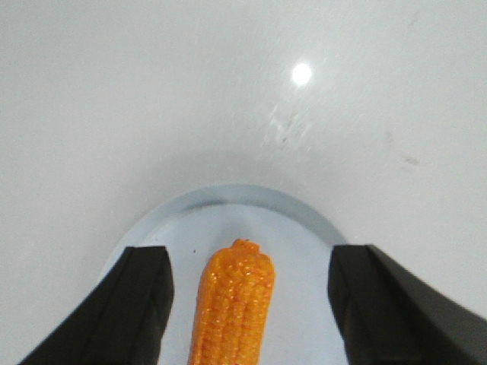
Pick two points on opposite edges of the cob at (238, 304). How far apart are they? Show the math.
Actual size ~ 4.0 cm
Edges: (197, 299), (268, 309)
Size in the image = sqrt((268 - 197)**2 + (309 - 299)**2) = 72 px
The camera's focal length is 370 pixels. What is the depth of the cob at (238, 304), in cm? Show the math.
Distance = focal length * actual size / size in the image = 370 * 4.0 / 72 = 20.6 cm
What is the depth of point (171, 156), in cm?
26.5
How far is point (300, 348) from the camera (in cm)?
24.1
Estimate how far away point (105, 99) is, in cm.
27.2
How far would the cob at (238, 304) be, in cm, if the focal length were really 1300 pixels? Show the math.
Distance = focal length * actual size / size in the image = 1300 * 4.0 / 72 = 72.2 cm
